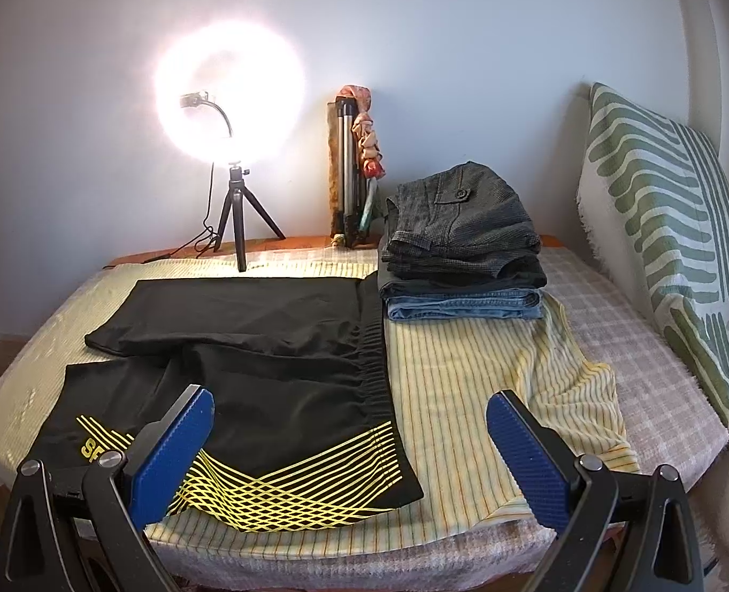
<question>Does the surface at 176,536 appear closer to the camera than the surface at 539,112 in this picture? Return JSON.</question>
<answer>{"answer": true}</answer>
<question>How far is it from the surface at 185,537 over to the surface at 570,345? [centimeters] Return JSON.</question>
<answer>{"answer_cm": 48.7}</answer>
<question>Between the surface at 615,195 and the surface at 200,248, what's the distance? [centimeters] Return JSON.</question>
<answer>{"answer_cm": 87.7}</answer>
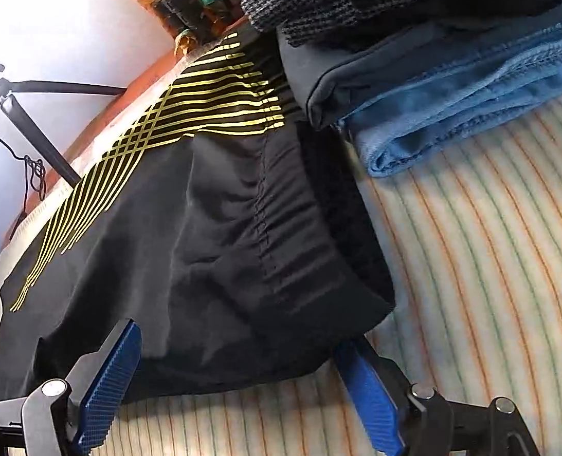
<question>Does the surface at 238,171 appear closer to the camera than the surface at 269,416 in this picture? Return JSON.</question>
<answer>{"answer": false}</answer>
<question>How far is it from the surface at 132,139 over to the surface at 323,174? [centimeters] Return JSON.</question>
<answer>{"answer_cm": 15.5}</answer>
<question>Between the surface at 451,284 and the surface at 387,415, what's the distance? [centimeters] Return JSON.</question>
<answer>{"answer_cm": 6.3}</answer>
